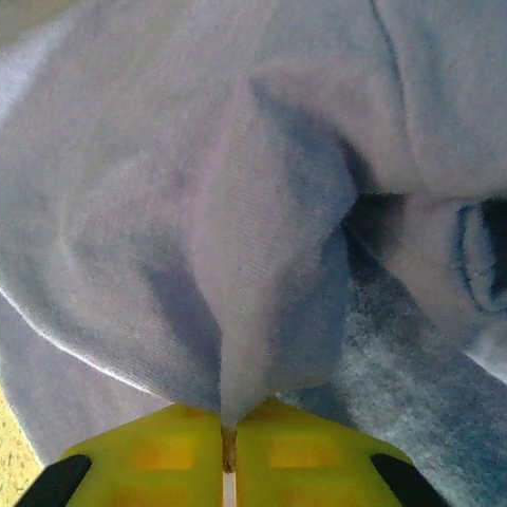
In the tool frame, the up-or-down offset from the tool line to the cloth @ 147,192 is 1.7 inches up.
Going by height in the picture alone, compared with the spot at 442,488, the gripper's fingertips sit higher.
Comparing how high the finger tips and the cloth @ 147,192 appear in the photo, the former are lower.
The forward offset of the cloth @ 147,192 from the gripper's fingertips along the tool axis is 1.0 inches.
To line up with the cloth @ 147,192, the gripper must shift left.
